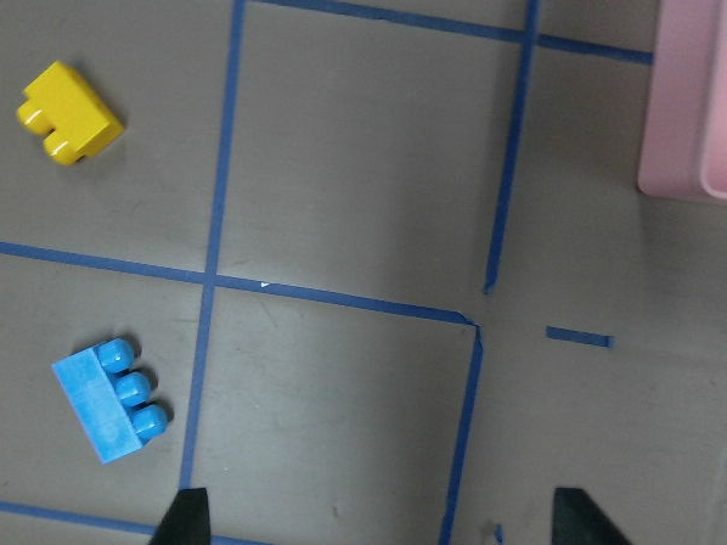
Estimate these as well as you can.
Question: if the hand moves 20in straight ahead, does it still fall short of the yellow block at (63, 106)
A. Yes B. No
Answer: B

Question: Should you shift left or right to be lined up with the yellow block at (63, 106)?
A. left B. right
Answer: A

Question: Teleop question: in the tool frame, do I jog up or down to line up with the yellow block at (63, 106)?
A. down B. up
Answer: B

